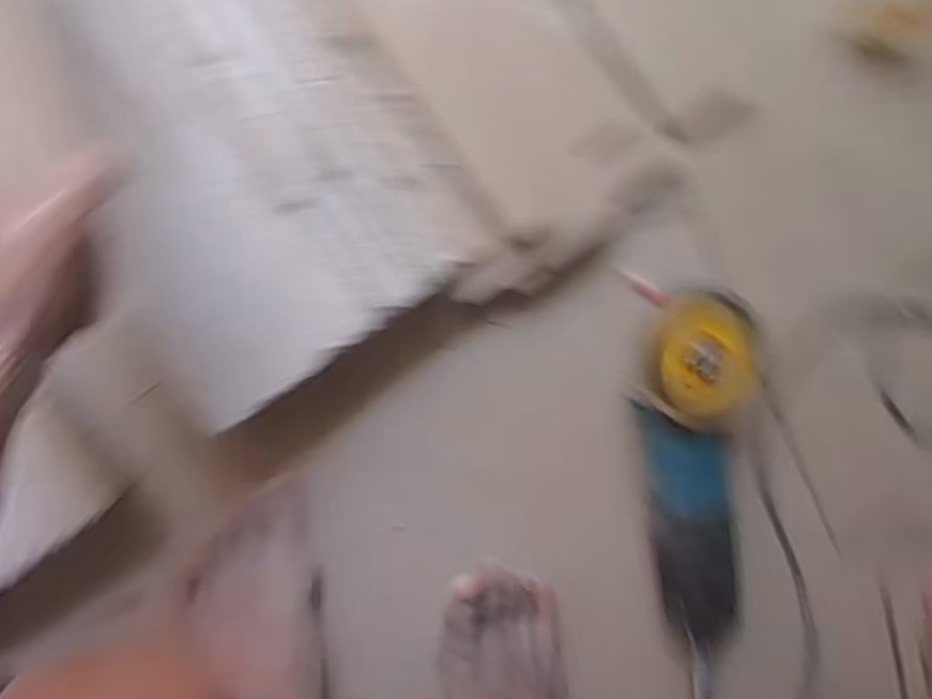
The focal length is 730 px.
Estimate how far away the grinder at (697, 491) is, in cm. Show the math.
Opposite edges: (717, 291), (684, 646)
Real span ≈ 27.8 cm
Span in the image = √((717 − 684)² + (646 − 291)²) = 357 px
Depth = focal length × real span ÷ span in the image = 730 × 27.8 ÷ 357 = 56.8 cm
